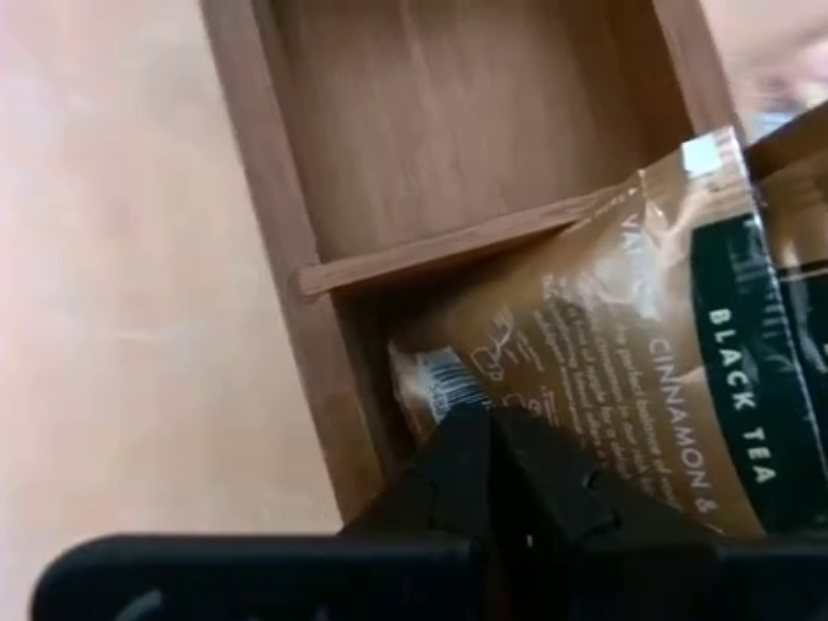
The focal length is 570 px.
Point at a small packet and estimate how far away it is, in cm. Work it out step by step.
Pixel: (616, 331)
Edge pixels: (414, 427), (788, 327)
Span in pixels = √((788 − 414)² + (427 − 327)²) = 387 px
True span ≈ 5.9 cm
Depth = focal length × true span ÷ span in pixels = 570 × 5.9 ÷ 387 = 8.7 cm
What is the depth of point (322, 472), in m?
0.130
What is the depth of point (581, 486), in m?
0.070
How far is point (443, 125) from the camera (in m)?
0.126
